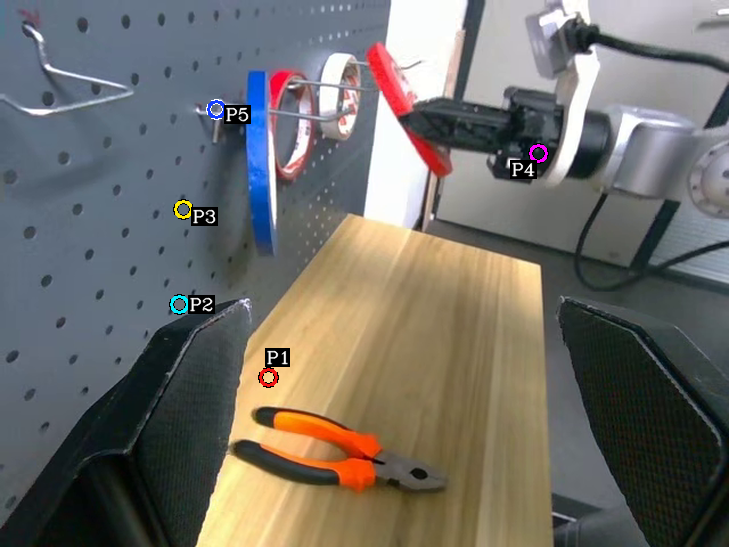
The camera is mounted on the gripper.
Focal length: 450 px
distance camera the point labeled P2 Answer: 301 mm from the camera.
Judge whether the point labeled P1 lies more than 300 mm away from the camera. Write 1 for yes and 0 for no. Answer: 1
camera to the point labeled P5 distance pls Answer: Estimated at 279 mm.
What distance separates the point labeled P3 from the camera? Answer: The point labeled P3 sits about 277 mm away.
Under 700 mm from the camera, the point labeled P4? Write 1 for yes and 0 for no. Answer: 1
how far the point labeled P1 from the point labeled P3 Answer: Close to 184 mm.
